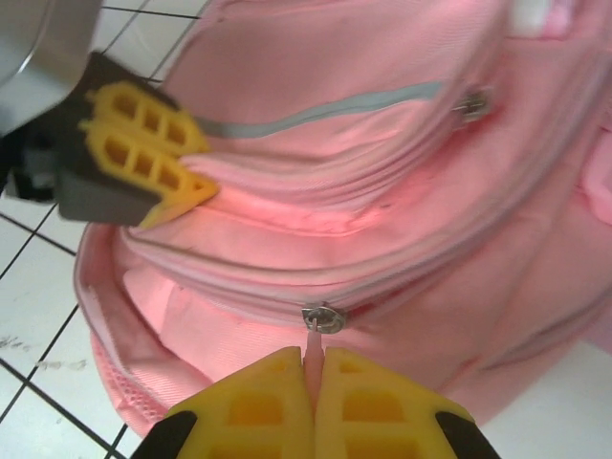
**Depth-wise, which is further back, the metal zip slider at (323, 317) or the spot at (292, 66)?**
The spot at (292, 66).

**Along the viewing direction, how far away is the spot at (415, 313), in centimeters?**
14.9 centimeters.

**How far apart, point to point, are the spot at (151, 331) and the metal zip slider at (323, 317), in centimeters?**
9.9 centimeters.

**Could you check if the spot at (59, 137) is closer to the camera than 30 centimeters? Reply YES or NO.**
YES.

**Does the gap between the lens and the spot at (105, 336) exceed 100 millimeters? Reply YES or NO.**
YES.

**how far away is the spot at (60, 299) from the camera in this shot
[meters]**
0.317 meters.

